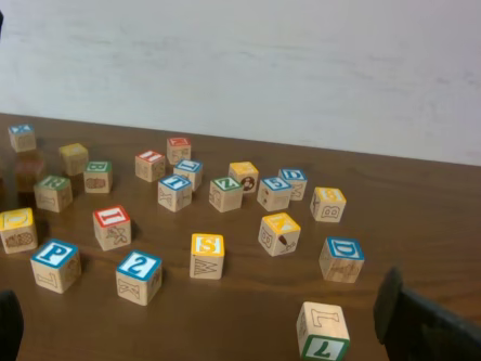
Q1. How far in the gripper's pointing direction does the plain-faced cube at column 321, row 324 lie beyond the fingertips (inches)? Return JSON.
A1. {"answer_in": 4.9}

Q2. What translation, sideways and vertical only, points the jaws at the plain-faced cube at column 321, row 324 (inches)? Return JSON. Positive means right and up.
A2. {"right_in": 3.6, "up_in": -4.9}

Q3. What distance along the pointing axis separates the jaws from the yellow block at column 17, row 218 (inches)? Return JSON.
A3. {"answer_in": 9.0}

